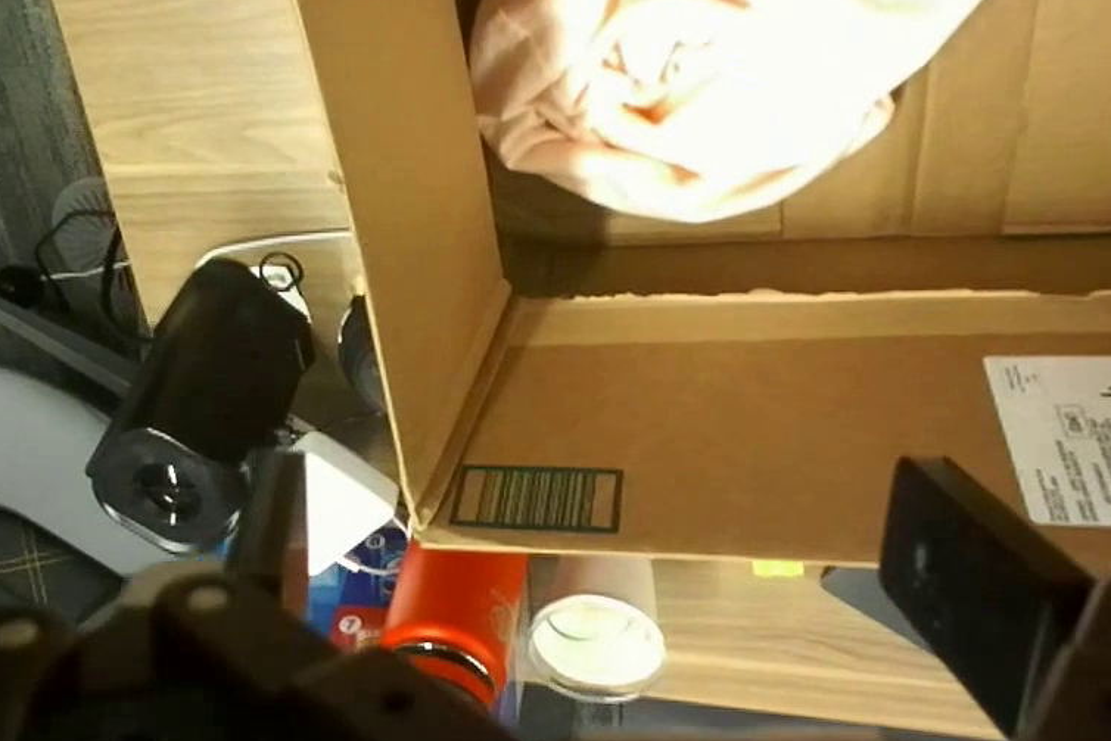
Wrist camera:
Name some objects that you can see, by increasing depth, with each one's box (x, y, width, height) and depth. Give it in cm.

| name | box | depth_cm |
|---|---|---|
| red bottle | [380, 541, 148, 168] | 61.8 |
| black cylindrical speaker | [87, 259, 227, 293] | 70.0 |
| white cup | [528, 555, 138, 146] | 75.1 |

